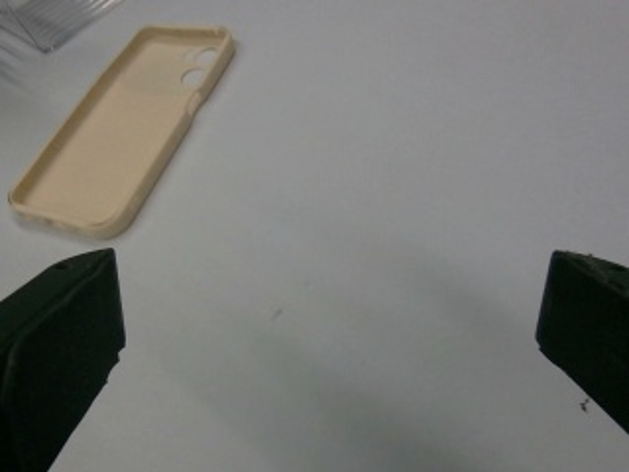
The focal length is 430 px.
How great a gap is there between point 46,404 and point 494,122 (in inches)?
8.92

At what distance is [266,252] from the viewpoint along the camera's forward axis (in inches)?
8.00

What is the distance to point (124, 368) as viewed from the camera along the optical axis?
0.18 metres

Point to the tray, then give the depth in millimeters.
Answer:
(52, 20), 349 millimeters

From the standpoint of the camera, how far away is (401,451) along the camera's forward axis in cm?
15.3

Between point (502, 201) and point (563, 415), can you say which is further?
point (502, 201)

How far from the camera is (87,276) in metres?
0.07

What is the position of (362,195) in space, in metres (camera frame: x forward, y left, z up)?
(0.213, -0.023, 0.020)

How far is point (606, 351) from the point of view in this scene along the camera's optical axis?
0.08 meters

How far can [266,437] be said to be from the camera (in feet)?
0.53

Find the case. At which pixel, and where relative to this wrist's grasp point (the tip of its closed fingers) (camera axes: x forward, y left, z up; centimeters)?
[124,126], offset (15.1, 12.3, 7.6)

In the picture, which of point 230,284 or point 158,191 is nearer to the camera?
point 230,284

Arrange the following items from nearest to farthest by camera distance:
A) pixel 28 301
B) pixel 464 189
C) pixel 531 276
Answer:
pixel 28 301 → pixel 531 276 → pixel 464 189

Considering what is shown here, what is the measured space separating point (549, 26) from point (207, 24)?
22.6 centimetres

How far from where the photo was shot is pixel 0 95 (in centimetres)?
30.5

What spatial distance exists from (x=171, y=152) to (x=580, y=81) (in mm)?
225

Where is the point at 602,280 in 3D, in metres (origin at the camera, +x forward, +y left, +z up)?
(0.076, -0.049, -0.008)

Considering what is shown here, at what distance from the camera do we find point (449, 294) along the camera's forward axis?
0.593ft

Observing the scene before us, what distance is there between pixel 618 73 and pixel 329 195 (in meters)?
0.16
